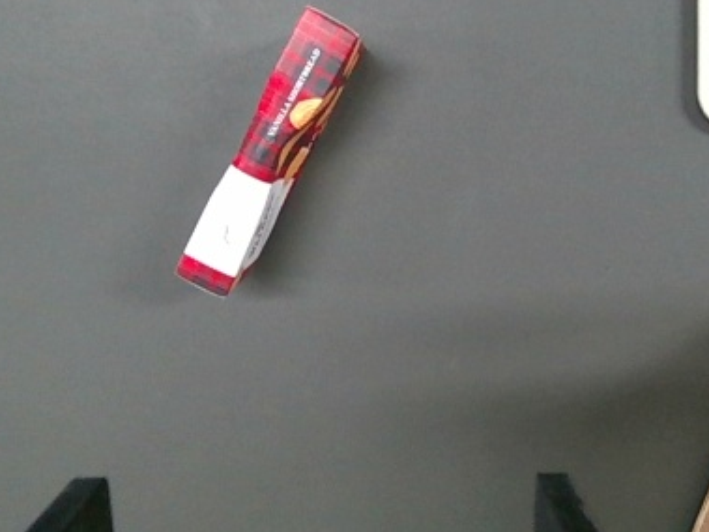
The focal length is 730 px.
1. Where along the depth axis is the spot at (678, 40), counting from the camera? I need it in millimetres.
573 millimeters
2. please estimate depth for the spot at (580, 120)
I need it in millimetres.
588 millimeters
3. Depth to the spot at (300, 454), please. I need it in millimetres.
654 millimeters
4. What is the distance between the camera and the spot at (496, 250)? I need it in millimetres.
612 millimeters
5. What's the camera's distance to the spot at (648, 456)? I need it in millimetres.
645 millimeters
6. quick check: the spot at (569, 14) or the spot at (4, 527) closer to cam?
the spot at (569, 14)
7. Between the spot at (300, 454) and the spot at (580, 120), how far is it? I need it in millimetres.
376 millimeters
